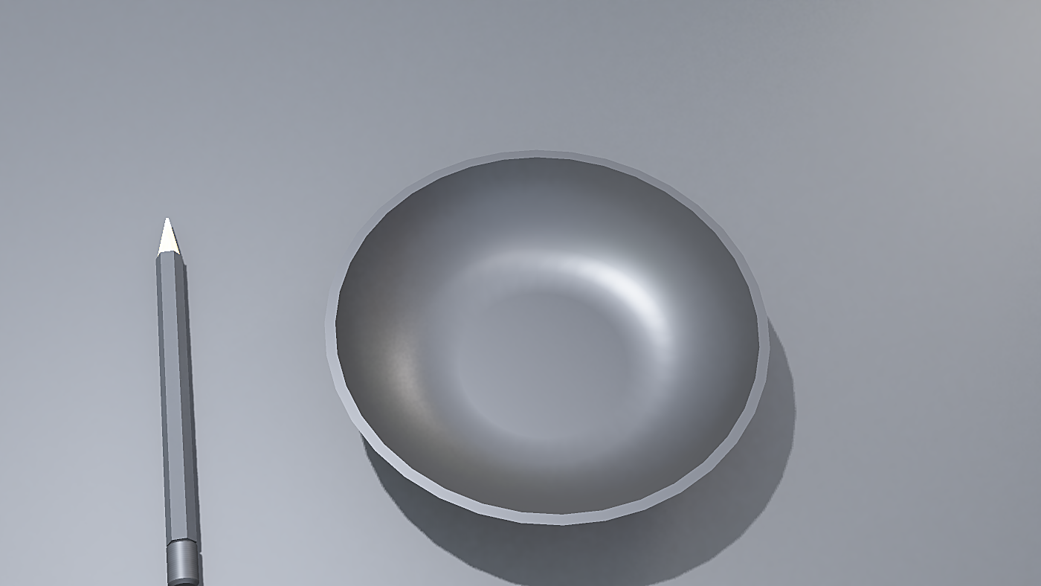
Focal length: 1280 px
Is the spot at pixel (x=574, y=62) more remote from the camera than the spot at pixel (x=420, y=250)?
Answer: yes
Guess how far the pencil at (x=175, y=416) is from the lens.
Answer: 36.4 cm, roughly.
Any idea how far the bowl at (x=546, y=337) is from the spot at pixel (x=574, y=62)?
Answer: They're about 12.1 cm apart.
how far away is the spot at pixel (x=755, y=358) from the camera in this shot
Answer: 36.2 cm.
what is distance between the spot at pixel (x=40, y=326) and the pencil at (x=175, y=416)
Answer: Somewhere around 5.8 cm.
For this image, determine the depth of the bowl at (x=546, y=337).
Answer: Its depth is about 39.0 cm.
Let me know the depth of the spot at pixel (x=436, y=445).
Answer: About 36.2 cm.
Where along the depth axis is the spot at pixel (x=472, y=297), counting from the camera?
Answer: Maybe 39.7 cm.
